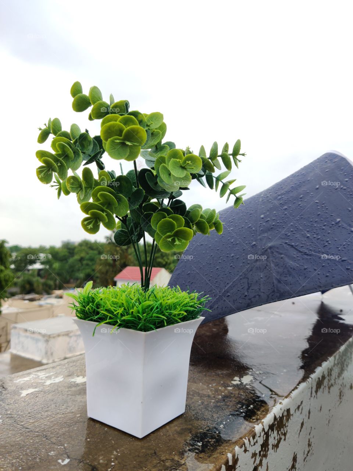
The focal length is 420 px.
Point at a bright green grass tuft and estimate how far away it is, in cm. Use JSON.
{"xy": [138, 305], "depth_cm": 33.9}
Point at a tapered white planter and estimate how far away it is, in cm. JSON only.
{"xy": [137, 374], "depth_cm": 33.9}
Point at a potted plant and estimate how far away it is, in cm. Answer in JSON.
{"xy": [134, 212], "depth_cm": 36.9}
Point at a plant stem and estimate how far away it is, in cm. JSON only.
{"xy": [135, 252], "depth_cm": 37.6}
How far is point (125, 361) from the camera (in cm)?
34.6
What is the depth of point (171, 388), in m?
0.367
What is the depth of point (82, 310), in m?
0.368
